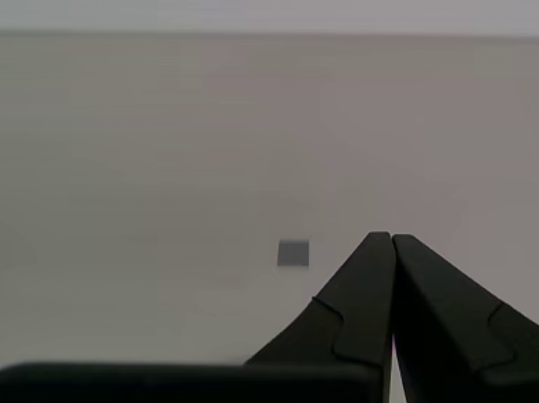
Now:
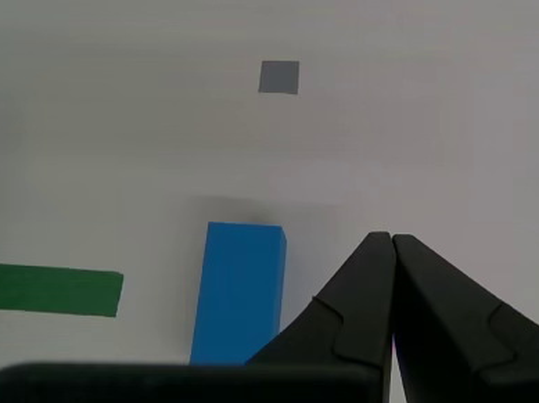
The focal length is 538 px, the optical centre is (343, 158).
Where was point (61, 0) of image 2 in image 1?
[120, 196]
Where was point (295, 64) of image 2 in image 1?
[306, 243]
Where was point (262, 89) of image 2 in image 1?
[279, 262]
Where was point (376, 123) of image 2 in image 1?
hidden
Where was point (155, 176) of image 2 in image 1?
[192, 339]
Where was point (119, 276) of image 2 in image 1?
out of view
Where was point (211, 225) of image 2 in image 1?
hidden
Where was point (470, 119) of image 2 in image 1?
hidden
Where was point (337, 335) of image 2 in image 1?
on the gripper
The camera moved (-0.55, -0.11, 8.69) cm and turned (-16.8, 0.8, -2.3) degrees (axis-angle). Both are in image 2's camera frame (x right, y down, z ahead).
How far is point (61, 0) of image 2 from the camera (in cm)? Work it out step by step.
Match in image 1: (120, 196)
Lens distortion: small
Corrected for the turn = (120, 196) rotated by (16.8, -0.8, 2.3) degrees = (107, 26)
Shift in x = 107 − 61 = 46 px
Pixels from centre = 107 − 343 = -236 px
Depth = (focal length × move right − pixels from centre × move ahead) ÷ shift = (538 × (-0.55) − (-236) × 8.69) ÷ 46 = (-295.9 − (-2050.84)) ÷ 46 = 1754.94 ÷ 46 = 38.2 cm
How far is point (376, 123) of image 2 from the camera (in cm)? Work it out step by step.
Match in image 1: hidden, so can't triangulate
Depth ≈ 34.9 cm
